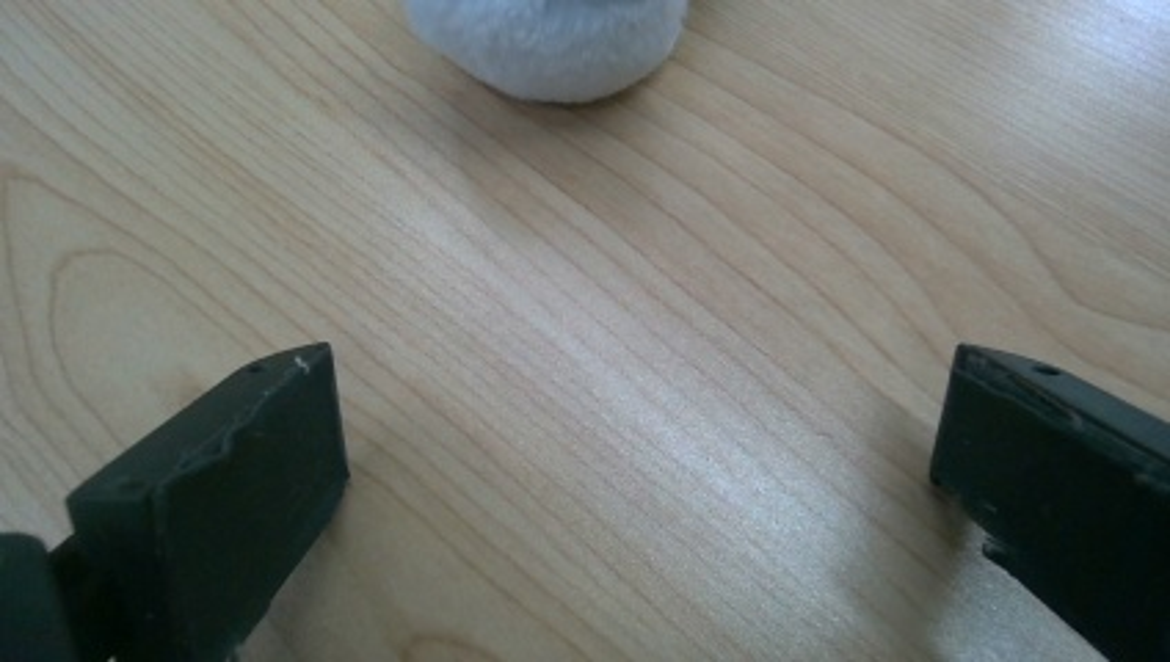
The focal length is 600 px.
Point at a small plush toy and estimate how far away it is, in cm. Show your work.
Pixel: (561, 51)
Edges: (440, 51), (669, 51)
Size in pixels = 669 - 440 = 229 px
Real size ≈ 4.4 cm
Distance = focal length * real size / size in pixels = 600 * 4.4 / 229 = 11.5 cm
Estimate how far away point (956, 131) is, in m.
0.130
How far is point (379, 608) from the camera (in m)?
0.089
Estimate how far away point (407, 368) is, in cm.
10.6
